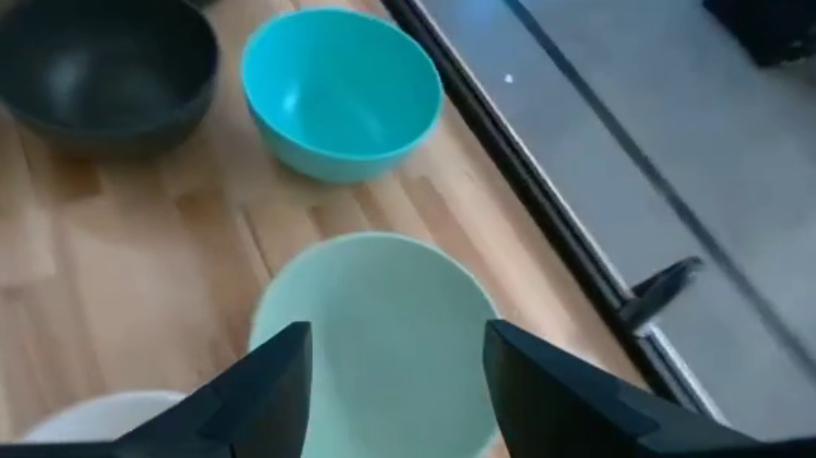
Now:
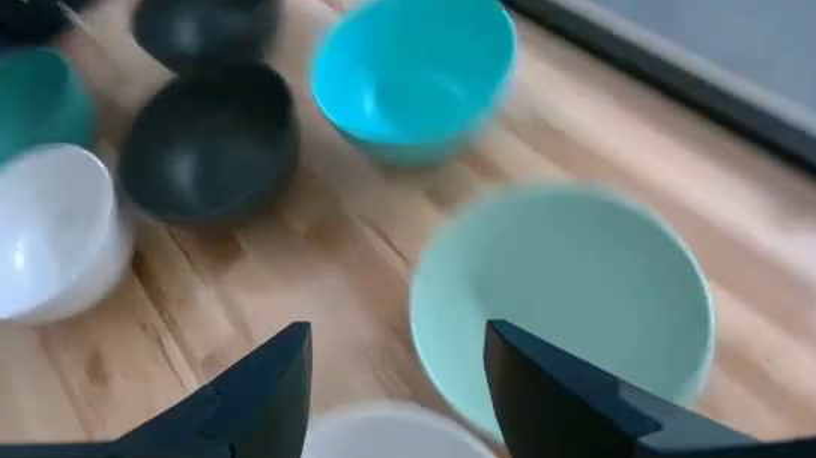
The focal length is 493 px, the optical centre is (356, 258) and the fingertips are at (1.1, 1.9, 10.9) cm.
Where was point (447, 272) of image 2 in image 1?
[305, 289]
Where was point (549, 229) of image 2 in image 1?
[408, 283]
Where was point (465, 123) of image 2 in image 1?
[370, 159]
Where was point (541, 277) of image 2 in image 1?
[385, 322]
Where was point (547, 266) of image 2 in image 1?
[394, 315]
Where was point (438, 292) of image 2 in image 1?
[290, 302]
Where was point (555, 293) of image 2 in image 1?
[390, 341]
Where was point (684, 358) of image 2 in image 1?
[463, 446]
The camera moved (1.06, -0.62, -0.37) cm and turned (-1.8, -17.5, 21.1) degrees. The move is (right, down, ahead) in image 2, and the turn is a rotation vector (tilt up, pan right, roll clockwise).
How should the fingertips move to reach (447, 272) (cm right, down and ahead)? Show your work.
Match in image 1: (305, 289)
Lens distortion: small
Without the rotation = (305, 289) rotated by (1.8, 17.5, -21.1) degrees = (466, 263)
Disparity in x = 466 - 447 = 19 px
Pixels from centre = 466 - 356 = 110 px
Depth = (focal length * move right - pixels from centre * move ahead) / disparity = (493 * 1.06 - 110 * (-0.37)) / 19 = (522.58 - (-40.7)) / 19 = 563.28 / 19 = 29.6 cm
Right of the camera = (x - centre x) * depth / focal length = (447 - 356) * 29.6 / 493 = 5.5 cm
Down from the camera = (y - centre y) * depth / focal length = (272 - 258) * 29.6 / 493 = 0.8 cm
From the fingertips = (right, down, depth) - fingertips = (5.5, 0.8, 29.6) - (1.1, 1.9, 10.9) = (4.4, -1.1, 18.7) cm
Between the fingers? no
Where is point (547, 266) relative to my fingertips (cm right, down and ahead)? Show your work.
Match in image 1: (394, 315)
Lens distortion: small, but there's too little parallax to triangulate reliably
Depth by eye ~ 31.8 cm
Right of the camera = (x - centre x) * depth / focal length = (547 - 356) * 31.8 / 493 = 12.3 cm
Down from the camera = (y - centre y) * depth / focal length = (266 - 258) * 31.8 / 493 = 0.5 cm
From the fingertips = (right, down, depth) - fingertips = (12.3, 0.5, 31.8) - (1.1, 1.9, 10.9) = (11.2, -1.4, 20.9) cm
Between the fingers? no
